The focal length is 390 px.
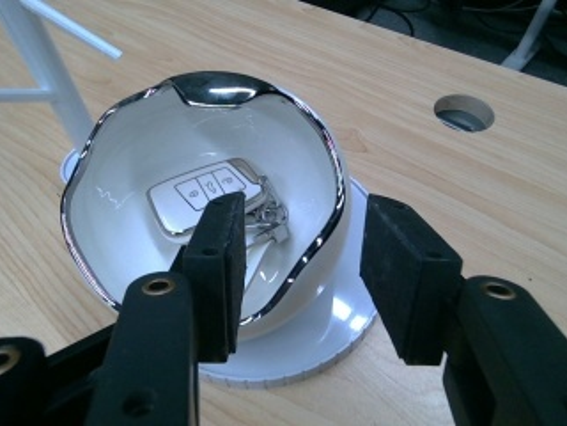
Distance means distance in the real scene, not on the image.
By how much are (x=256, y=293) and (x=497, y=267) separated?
156 mm

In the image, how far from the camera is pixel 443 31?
1563 mm

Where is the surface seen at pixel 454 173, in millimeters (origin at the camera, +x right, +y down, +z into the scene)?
(129, -30, 293)

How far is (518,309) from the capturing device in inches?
2.58

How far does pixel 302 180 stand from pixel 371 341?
100mm

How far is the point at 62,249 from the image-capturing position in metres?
0.262

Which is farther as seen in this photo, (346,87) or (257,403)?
(346,87)

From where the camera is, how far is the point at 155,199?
225mm

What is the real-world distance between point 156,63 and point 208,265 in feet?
1.227

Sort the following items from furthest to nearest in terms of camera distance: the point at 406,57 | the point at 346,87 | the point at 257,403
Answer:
the point at 406,57
the point at 346,87
the point at 257,403

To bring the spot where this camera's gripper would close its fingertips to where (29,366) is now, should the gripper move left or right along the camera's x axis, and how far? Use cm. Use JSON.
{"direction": "left", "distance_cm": 4.3}

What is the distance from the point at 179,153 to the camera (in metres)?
0.235

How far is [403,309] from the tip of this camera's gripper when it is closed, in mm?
40

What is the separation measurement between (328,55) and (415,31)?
1.407 m

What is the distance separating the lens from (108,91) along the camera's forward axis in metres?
0.365

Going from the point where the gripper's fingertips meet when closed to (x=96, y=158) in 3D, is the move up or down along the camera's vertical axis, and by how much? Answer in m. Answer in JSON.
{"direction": "up", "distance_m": 0.034}

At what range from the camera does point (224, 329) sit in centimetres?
7.7

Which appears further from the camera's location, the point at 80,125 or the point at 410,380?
the point at 80,125

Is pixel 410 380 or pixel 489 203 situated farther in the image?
pixel 489 203

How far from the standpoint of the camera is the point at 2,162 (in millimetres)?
313

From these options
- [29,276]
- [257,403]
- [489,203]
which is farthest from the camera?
[489,203]

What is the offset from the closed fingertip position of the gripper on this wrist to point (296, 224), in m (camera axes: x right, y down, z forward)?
(0.002, 0.000, 0.112)

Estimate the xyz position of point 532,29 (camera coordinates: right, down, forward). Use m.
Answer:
(0.855, -0.631, 1.334)

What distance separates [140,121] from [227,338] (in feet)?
0.506

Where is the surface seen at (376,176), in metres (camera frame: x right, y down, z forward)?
(0.070, -0.027, 0.293)

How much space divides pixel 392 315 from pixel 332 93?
299 mm

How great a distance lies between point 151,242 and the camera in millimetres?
225
